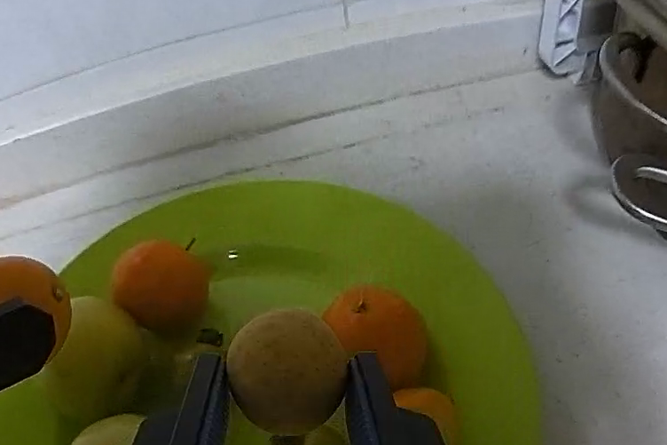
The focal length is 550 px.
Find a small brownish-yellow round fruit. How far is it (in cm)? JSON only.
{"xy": [286, 357], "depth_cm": 11.0}
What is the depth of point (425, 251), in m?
0.227
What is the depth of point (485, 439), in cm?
17.3
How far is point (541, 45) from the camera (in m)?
0.299
